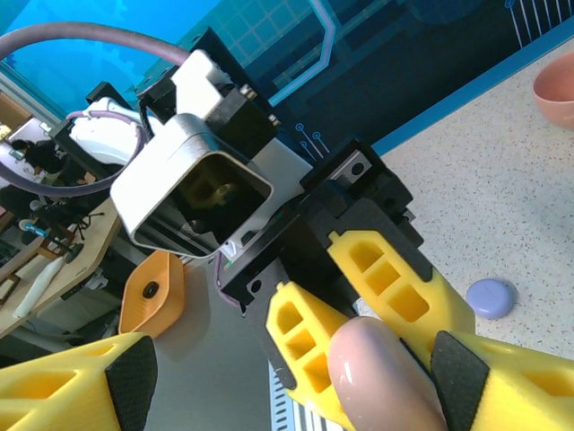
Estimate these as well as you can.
Give me the depth of the case at (381, 377). -> The camera depth at the case at (381, 377) is 9 cm.
Need to know if the spot at (31, 61) is further from the camera than the spot at (51, 322). Reply YES or NO. -> NO
Measure the spot at (8, 316) to the case at (381, 377), straight line. -> The straight-line distance between the spot at (8, 316) and the case at (381, 377) is 221 cm.
How far from the camera would you say the spot at (313, 138) is? -> The camera depth at the spot at (313, 138) is 79 cm.
Depth of the spot at (258, 305) from the viewer? -> Relative to the camera, the spot at (258, 305) sits at a depth of 14 cm.
